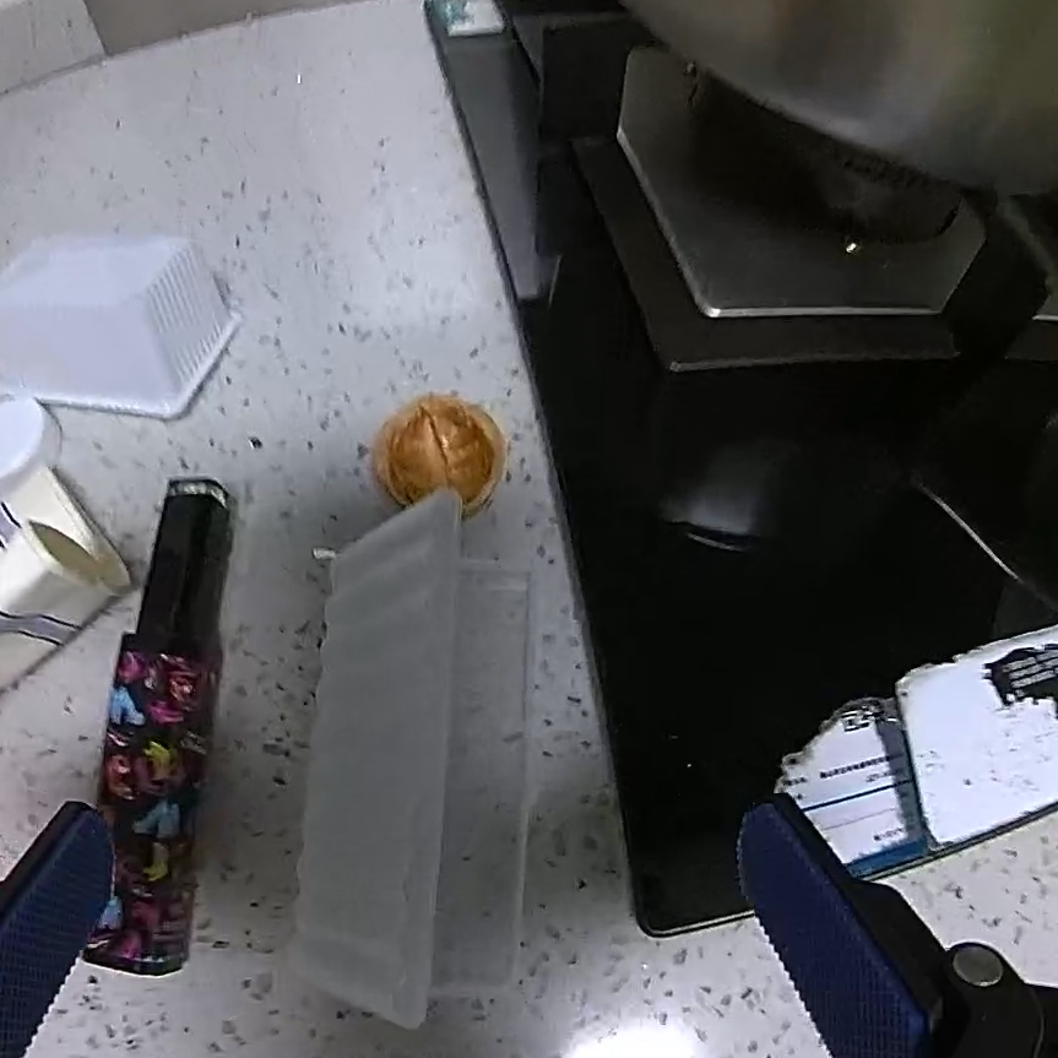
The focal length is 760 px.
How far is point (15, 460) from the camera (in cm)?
21.4
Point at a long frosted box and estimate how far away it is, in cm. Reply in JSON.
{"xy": [422, 748], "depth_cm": 14.5}
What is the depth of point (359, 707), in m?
0.170
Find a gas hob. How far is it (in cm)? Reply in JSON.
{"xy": [851, 490], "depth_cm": 18.9}
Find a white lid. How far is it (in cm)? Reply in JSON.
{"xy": [14, 441], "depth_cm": 21.6}
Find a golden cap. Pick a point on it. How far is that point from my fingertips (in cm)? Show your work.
Where the fingertips would meet: at (426, 805), depth ≈ 12.9 cm
Golden cap: at (440, 454), depth ≈ 20.3 cm
Forward = object depth - fingertip depth = 20.3 - 12.9 = 7.4 cm
Right of the fingertips ≈ 0.5 cm
Down from the fingertips ≈ -7.5 cm
Distance = √(forward² + right² + down²) = √(7.4² + 0.5² + (-7.5)²) = 10.5 cm
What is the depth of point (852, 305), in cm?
20.6
